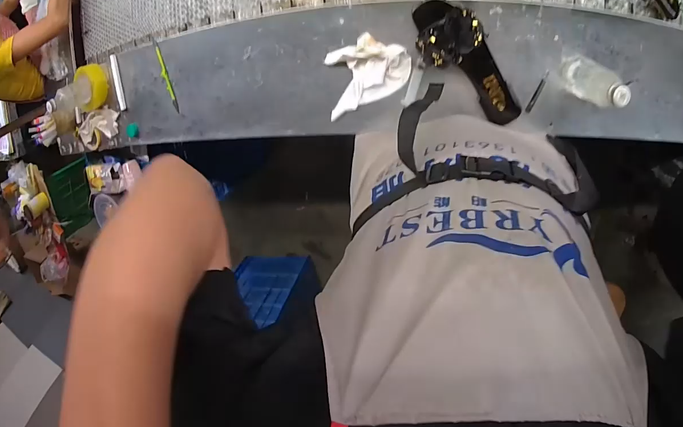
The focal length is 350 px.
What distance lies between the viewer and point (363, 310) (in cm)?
23.4

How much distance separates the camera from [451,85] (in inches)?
22.69

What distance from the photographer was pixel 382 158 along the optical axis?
0.424m

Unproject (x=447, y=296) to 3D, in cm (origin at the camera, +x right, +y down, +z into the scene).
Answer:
(6.5, 5.3, 21.0)

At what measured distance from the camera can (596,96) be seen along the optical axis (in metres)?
0.374

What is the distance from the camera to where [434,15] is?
1.560ft

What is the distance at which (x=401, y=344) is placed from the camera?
0.640ft

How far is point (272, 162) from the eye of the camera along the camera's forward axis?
1535mm

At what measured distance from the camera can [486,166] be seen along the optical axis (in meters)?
0.301

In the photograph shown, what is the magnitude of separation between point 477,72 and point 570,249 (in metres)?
0.381

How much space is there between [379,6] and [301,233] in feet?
4.520

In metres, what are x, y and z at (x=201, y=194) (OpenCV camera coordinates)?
(-0.099, -0.011, 0.235)

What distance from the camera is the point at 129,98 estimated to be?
75.4 centimetres

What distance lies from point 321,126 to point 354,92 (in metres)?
0.098

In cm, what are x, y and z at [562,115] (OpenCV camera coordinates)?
(39.6, -17.3, 52.4)

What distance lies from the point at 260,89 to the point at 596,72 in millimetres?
597

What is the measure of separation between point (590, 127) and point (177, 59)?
86.7cm

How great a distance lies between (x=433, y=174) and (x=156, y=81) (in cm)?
71.0
